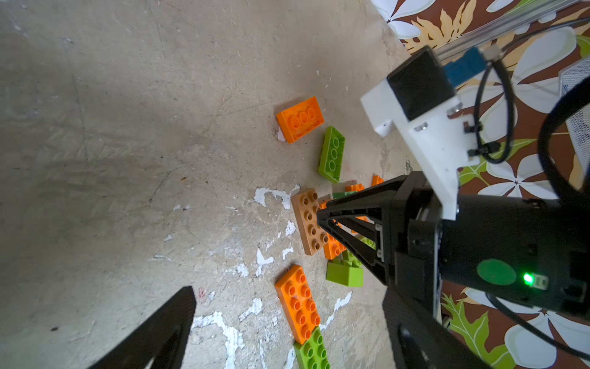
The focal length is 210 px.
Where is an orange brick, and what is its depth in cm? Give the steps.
Pixel: (292, 287)
Edge pixels: (286, 272), (310, 335)
Span in pixels = √((310 − 286)² + (335 − 272)²) = 67 px
Real span ≈ 6.5 cm
Depth = focal length × real span / span in pixels = 210 × 6.5 / 67 = 20.4 cm
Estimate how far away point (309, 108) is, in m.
0.242
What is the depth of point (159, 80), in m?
0.150
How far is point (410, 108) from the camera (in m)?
0.126
